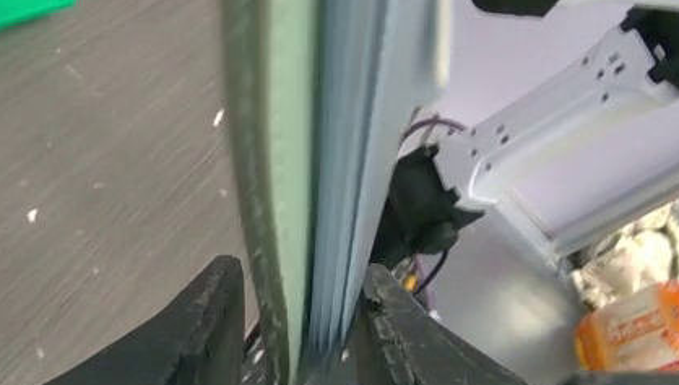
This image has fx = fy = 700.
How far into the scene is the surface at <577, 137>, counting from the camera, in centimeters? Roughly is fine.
Approximately 57 centimeters
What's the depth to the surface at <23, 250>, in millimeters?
Approximately 498 millimeters
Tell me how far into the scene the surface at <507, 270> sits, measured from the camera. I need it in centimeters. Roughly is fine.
Approximately 91 centimeters
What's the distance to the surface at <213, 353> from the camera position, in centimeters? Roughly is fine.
Approximately 10 centimeters
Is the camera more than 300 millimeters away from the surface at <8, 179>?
Yes
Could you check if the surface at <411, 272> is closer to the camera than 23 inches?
No
